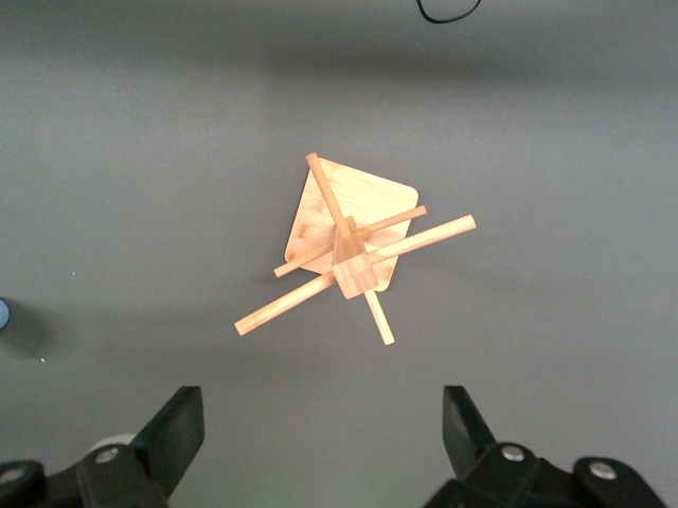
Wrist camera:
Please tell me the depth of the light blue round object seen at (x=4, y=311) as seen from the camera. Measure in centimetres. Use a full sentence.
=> The distance between the lens and the light blue round object seen at (x=4, y=311) is 62.0 cm.
